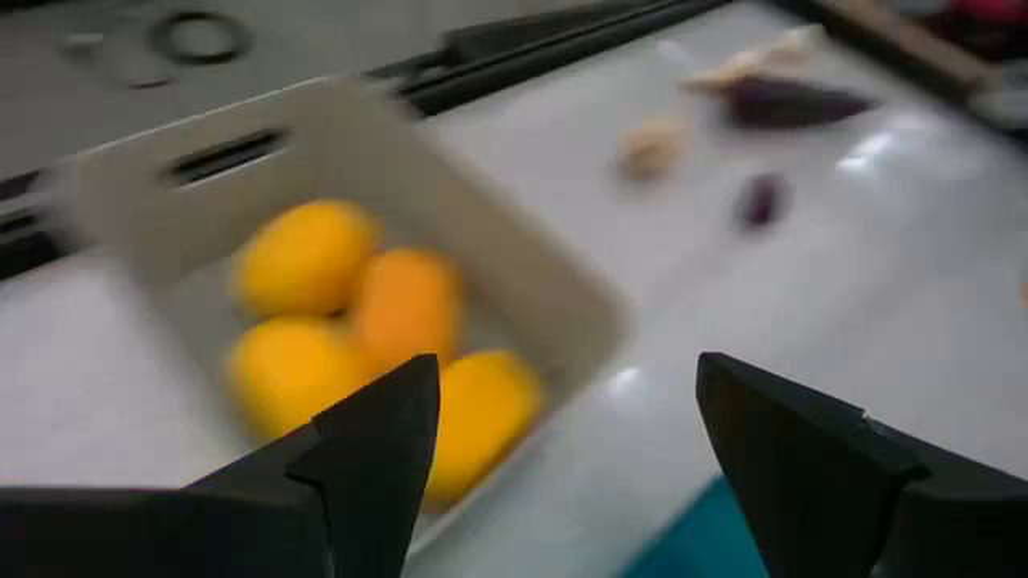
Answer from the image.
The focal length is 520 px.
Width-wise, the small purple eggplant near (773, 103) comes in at 3.9 centimetres.
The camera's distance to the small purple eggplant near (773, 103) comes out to 43.9 centimetres.
